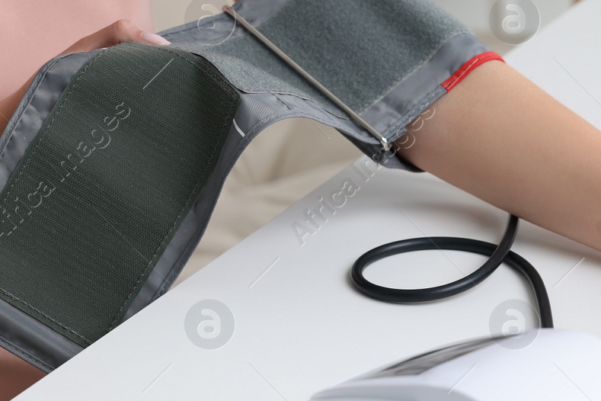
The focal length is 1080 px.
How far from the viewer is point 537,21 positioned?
8.64ft

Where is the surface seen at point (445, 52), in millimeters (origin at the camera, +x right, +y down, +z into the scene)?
(99, -101, 733)

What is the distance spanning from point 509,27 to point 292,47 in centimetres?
161

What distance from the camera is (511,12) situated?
2.36 m

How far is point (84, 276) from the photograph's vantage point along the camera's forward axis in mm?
644

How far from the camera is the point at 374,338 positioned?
59 cm

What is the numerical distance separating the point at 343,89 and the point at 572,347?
295 mm

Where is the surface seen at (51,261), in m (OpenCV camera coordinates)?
(-0.15, 0.04, 0.64)

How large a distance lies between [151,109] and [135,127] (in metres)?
0.01

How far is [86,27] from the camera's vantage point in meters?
0.88

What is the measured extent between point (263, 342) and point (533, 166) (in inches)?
8.7

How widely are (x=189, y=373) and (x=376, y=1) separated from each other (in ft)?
1.00

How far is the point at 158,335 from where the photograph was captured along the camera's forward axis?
0.61m

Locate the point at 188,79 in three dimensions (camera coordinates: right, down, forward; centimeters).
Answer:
(-7, -7, 64)

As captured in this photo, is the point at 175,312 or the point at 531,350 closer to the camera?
the point at 531,350

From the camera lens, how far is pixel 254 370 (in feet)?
1.87

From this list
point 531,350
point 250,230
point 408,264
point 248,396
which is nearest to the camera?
point 531,350

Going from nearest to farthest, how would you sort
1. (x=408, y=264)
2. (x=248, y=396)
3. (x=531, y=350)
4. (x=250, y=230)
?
(x=531, y=350), (x=248, y=396), (x=408, y=264), (x=250, y=230)

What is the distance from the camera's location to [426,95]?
0.72m

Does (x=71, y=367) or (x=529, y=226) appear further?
(x=529, y=226)

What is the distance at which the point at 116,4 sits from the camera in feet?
2.95

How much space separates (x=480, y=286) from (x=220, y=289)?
0.15 meters
